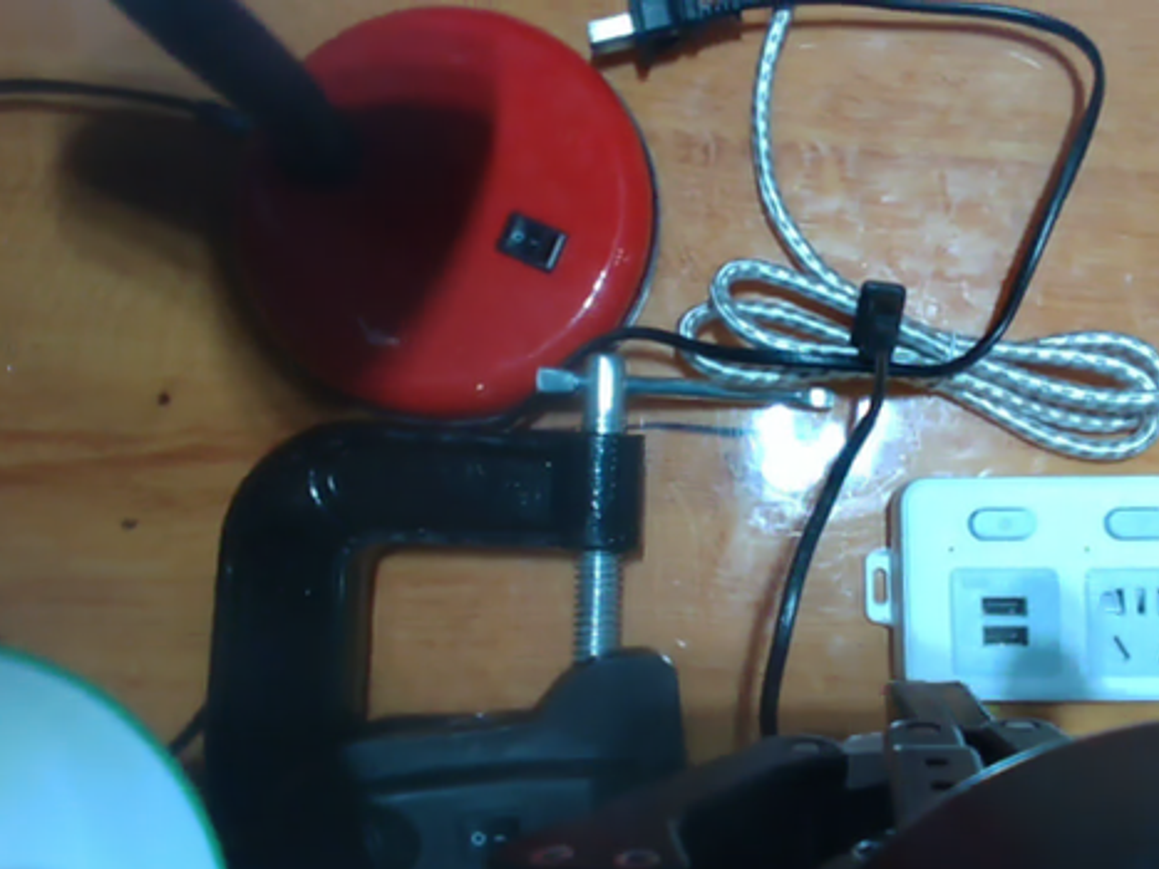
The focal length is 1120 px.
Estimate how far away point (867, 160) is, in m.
0.396
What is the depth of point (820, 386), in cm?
38.5
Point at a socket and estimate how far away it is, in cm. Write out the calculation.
Location: (1145, 634)
Opposite edges: (1142, 569), (1142, 674)
Apparent span = 674 - 569 = 105 px
True span ≈ 3.2 cm
Distance = focal length · true span / apparent span = 1120 · 3.2 / 105 = 34.1 cm
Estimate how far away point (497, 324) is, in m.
0.366
